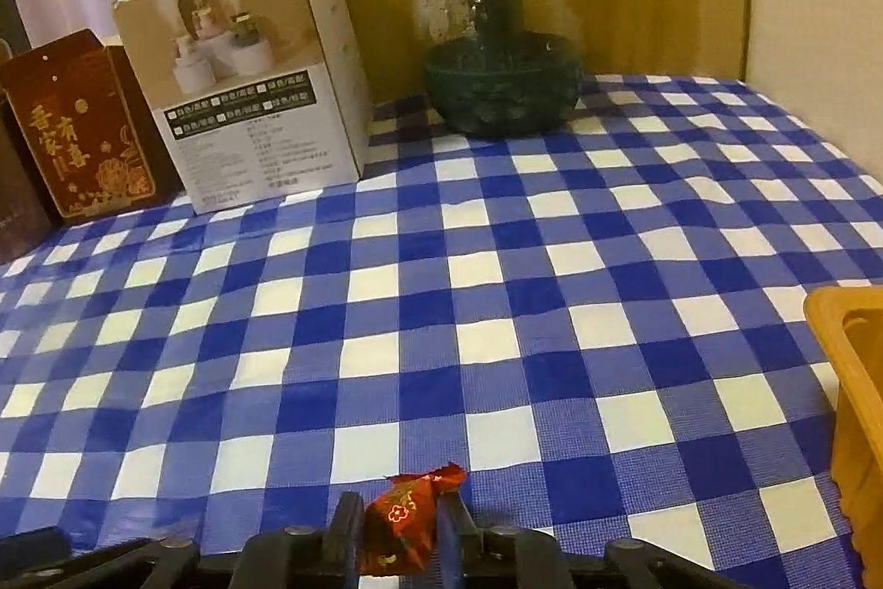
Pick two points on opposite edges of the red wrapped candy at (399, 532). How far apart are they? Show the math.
Real span ≈ 2.9 cm
Opposite edges: (382, 577), (423, 474)
Apparent span = sqrt((423 - 382)^2 + (577 - 474)^2) = 111 px
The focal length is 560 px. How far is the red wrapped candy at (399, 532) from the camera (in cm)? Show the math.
Distance from the camera = focal length * real span / apparent span = 560 * 2.9 / 111 = 14.6 cm
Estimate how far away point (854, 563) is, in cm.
14.3
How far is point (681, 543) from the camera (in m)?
0.169
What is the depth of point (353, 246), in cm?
32.4
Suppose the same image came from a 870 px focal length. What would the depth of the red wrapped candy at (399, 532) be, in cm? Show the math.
Distance from the camera = focal length * real span / apparent span = 870 * 2.9 / 111 = 22.7 cm
